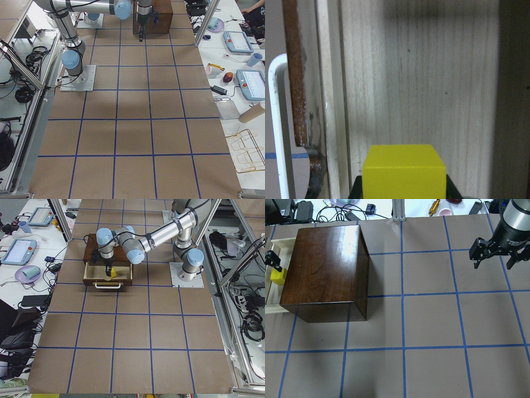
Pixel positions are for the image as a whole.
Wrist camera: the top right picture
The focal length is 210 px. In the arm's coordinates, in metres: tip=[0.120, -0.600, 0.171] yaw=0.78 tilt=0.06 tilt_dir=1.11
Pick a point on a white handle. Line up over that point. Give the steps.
White handle: at (277, 137)
Spot straight below the gripper: (401, 186)
Error right in the image ≈ -0.101 m
Error up in the image ≈ 0.036 m
Image right, in the arm's axes = (cos(yaw), sin(yaw)) = (cos(0.78), sin(0.78)) = (0.711, 0.703)
Image up, in the arm's axes = (-sin(yaw), cos(yaw)) = (-0.703, 0.711)
Move = error right × image right + error up × image up = -0.101 × (0.711, 0.703) + 0.036 × (-0.703, 0.711) = (-0.097, -0.045) m
New position = tip + move = (0.120, -0.600) + (-0.097, -0.045) = (0.023, -0.645) m
Length of the move = √((-0.097)² + (-0.045)²) = 0.107 m
Lined up before the move (within 0.02 m)? 0.107 ≥ 0.02, so no
